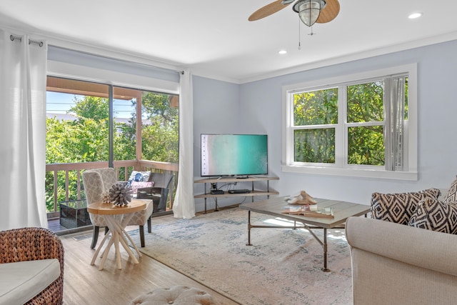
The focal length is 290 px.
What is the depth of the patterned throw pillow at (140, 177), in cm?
451.2
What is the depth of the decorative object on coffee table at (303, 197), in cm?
329.7
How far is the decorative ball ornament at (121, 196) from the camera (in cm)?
280.1
